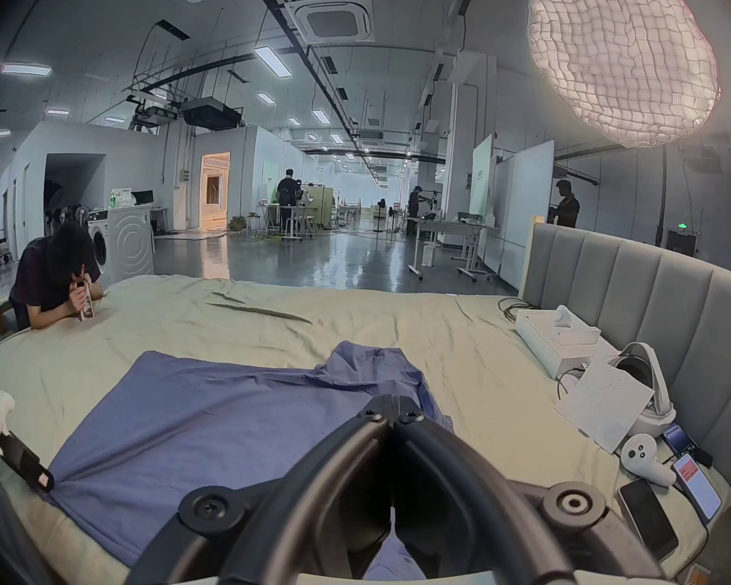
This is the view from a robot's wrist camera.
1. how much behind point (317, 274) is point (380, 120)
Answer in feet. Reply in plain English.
The depth of point (380, 120) exceeds that of point (317, 274) by 11.5 feet.
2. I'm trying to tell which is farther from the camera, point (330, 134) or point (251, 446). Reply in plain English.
Between point (330, 134) and point (251, 446), the more distant from the lens is point (330, 134).
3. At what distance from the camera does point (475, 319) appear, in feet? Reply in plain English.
Point (475, 319) appears at a camera distance of 2.8 feet.
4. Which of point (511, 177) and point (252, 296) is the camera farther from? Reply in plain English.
Comparing how far point (511, 177) and point (252, 296) are from the camera, the farther is point (511, 177).
